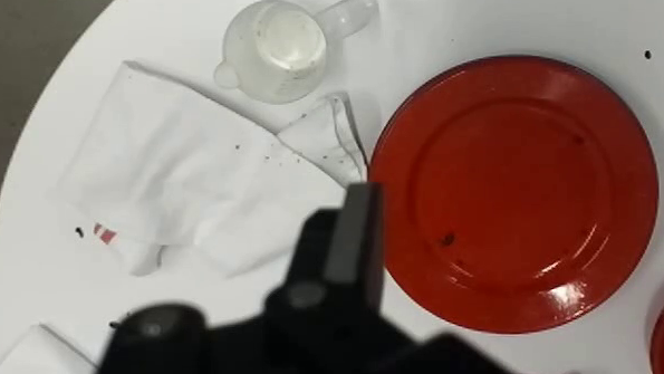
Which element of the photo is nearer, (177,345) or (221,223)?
(177,345)

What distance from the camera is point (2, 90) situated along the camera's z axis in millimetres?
1591

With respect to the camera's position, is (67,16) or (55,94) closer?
(55,94)

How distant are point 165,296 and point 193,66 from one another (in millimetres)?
227

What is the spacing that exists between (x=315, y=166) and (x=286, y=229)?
0.064 meters

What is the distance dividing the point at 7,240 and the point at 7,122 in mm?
850

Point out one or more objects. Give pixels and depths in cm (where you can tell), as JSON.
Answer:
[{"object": "clear measuring cup", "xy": [278, 50]}, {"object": "rumpled white towel", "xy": [193, 165], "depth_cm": 77.7}]

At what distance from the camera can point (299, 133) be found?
0.755 m

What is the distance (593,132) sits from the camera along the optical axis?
677 millimetres

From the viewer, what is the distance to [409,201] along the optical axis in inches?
28.56

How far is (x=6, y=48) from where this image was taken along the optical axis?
5.133 feet

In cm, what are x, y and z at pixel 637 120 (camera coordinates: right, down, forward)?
(26.0, -5.6, 66.6)

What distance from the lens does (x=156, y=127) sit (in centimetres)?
76.8

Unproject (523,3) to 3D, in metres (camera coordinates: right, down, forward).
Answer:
(0.167, -0.159, 0.689)

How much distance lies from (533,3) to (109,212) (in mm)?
433

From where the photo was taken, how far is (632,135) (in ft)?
2.199

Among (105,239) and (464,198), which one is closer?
(464,198)

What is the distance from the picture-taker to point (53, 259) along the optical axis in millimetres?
828
